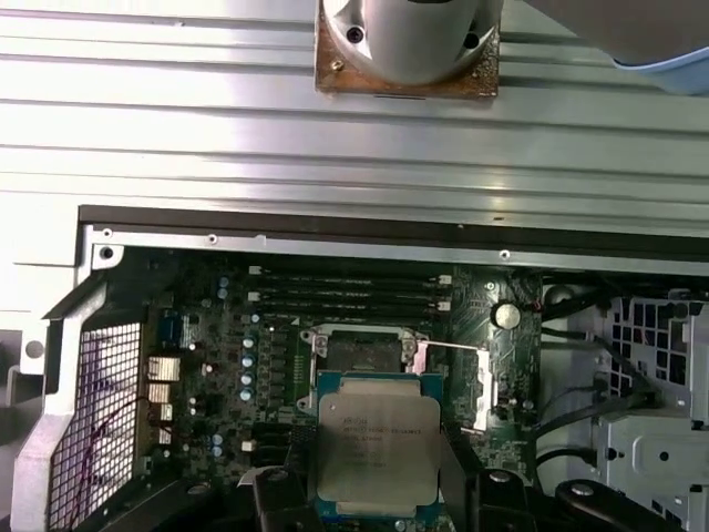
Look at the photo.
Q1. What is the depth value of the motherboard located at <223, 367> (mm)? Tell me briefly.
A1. The distance from the camera to the motherboard located at <223, 367> is 351 mm.

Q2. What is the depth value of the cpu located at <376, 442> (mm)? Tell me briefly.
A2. The distance from the camera to the cpu located at <376, 442> is 152 mm.

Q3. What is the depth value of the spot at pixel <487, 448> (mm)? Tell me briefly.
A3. The distance from the camera to the spot at pixel <487, 448> is 353 mm.

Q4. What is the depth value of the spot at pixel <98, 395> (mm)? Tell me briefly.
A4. The distance from the camera to the spot at pixel <98, 395> is 256 mm.

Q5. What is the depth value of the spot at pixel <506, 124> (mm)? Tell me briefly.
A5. The distance from the camera to the spot at pixel <506, 124> is 385 mm.

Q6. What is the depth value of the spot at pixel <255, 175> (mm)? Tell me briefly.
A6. The distance from the camera to the spot at pixel <255, 175> is 380 mm.

